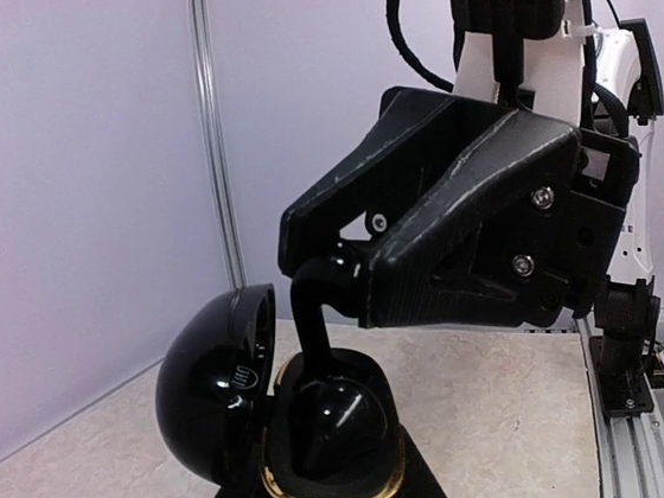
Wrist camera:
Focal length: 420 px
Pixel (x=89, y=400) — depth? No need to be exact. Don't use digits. sixty-one centimetres
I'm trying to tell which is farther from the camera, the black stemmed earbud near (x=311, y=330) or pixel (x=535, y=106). pixel (x=535, y=106)
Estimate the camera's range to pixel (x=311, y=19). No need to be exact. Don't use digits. seventy-five centimetres
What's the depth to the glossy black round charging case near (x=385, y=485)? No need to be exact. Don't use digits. seven centimetres
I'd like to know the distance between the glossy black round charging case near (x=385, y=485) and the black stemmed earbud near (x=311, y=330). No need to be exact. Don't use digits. four centimetres
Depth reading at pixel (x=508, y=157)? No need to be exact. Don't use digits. nine centimetres
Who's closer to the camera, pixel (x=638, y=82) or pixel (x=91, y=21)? pixel (x=638, y=82)
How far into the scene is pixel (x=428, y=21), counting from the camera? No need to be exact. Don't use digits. sixty-six centimetres
